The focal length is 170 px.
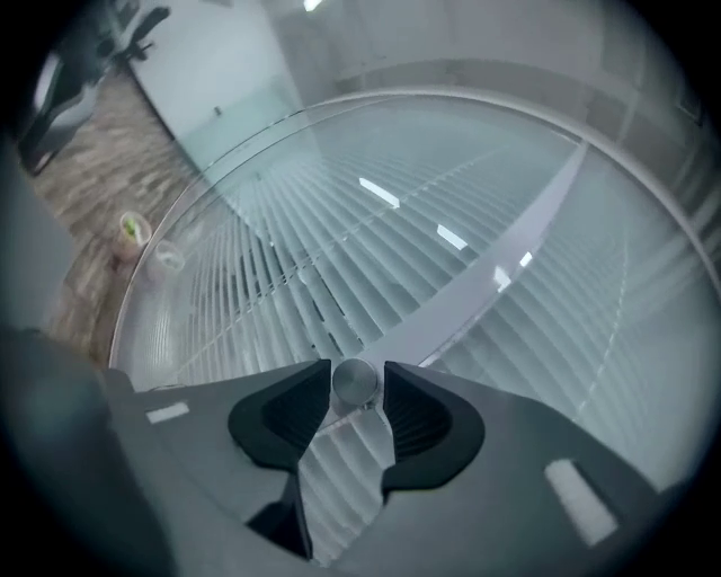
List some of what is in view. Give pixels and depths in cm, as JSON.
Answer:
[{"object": "small round metal knob", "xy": [357, 381], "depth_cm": 9.3}]

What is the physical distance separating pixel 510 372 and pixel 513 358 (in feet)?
0.033

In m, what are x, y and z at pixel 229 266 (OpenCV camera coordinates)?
(-0.248, -0.035, 0.270)

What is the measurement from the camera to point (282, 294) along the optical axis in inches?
8.08

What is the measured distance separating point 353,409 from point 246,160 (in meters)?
1.036

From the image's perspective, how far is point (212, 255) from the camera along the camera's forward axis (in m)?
0.310

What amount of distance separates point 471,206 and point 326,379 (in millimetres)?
242

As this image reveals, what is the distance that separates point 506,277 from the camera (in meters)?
0.109

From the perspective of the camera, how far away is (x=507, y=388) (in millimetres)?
86

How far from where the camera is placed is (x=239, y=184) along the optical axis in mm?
476

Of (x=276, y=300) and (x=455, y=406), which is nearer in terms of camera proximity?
(x=455, y=406)

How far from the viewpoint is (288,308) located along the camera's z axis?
19.1cm

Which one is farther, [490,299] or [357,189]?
[357,189]

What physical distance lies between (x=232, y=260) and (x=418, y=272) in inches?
12.68

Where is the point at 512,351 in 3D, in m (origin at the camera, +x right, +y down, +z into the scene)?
(0.111, 0.049, 0.096)

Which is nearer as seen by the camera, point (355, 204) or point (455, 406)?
point (455, 406)

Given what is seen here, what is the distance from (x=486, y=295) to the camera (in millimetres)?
108

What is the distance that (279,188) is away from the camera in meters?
0.356
